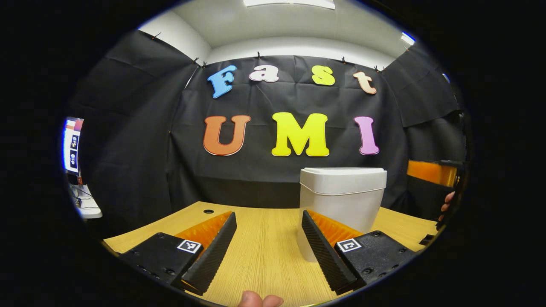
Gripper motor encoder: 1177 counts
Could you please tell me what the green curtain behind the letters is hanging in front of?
The curtain behind the letters is actually black rather than green, and what lies behind it is mostly hidden.
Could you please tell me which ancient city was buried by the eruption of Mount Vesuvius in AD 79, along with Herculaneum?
Pompeii was buried along with Herculaneum by the eruption of Mount Vesuvius in AD 79.
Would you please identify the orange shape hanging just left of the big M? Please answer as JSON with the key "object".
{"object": "letter U"}
Am I right that the white desktop garbage bin near (343,195) is closer to the camera than the wooden table near (264,247), or not?
Yes
How much farther than pixel (179,228) is pixel (381,131) from the camera? A rough figure will do.
Approx. 338 millimeters
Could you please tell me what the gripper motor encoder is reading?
The gripper motor encoder is reading 1177 counts.
Tell me the distance from the viewpoint to pixel (298,98). A rough figure will do.
Approx. 805 millimeters
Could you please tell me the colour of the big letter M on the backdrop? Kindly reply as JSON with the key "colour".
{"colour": "yellow"}
